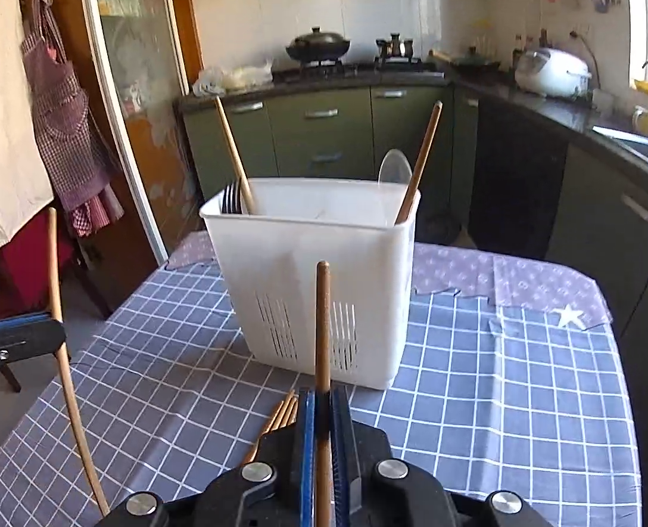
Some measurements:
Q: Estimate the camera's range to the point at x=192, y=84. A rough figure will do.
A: 173 centimetres
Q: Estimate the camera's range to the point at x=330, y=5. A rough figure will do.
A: 172 centimetres
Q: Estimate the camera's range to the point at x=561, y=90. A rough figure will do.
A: 113 centimetres
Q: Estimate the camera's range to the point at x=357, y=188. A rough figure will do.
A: 26 centimetres
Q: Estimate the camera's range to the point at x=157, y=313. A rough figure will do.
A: 41 centimetres
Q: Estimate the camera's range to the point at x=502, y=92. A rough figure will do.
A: 119 centimetres
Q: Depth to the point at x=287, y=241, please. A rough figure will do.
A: 23 centimetres
